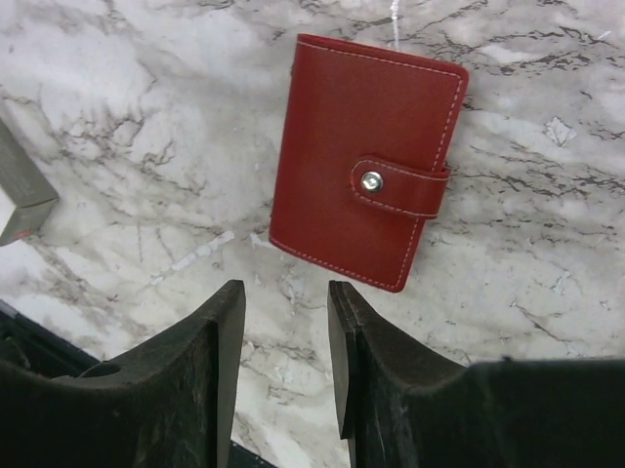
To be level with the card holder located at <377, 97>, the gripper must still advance 7.3 cm.
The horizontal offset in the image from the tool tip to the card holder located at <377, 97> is 3.7 cm right.
